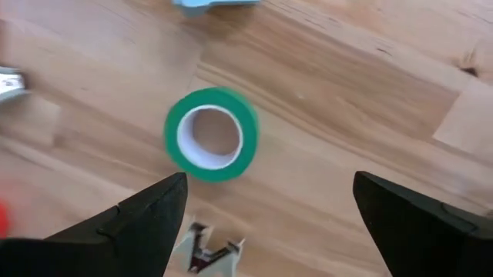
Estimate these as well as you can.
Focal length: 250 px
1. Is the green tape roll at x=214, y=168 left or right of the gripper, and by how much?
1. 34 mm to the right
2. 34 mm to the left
2
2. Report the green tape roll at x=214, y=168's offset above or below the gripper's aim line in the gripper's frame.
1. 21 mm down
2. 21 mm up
1
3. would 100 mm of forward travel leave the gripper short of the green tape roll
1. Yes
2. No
2
